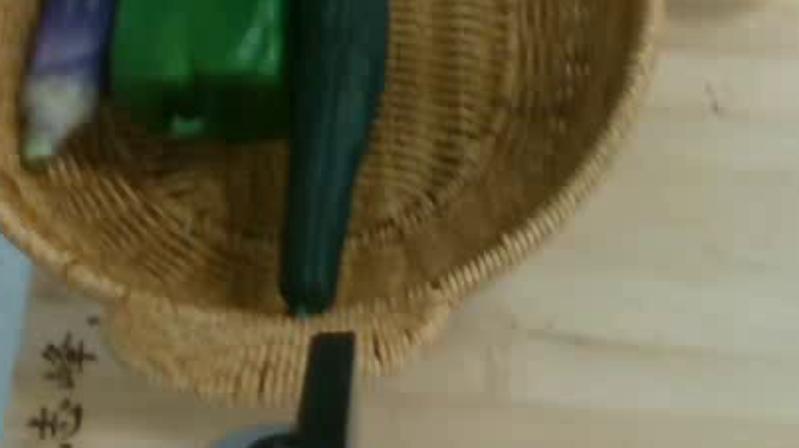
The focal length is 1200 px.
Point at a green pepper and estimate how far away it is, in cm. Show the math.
Position in the image: (203, 14)
Edge pixels: (117, 20), (287, 25)
Size in pixels = √((287 − 117)² + (25 − 20)²) = 170 px
Real size ≈ 6.3 cm
Distance from the camera = focal length × real size ÷ size in pixels = 1200 × 6.3 ÷ 170 = 44.5 cm
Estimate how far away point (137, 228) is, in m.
0.458
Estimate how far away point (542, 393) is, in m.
0.443
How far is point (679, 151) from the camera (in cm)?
47.2
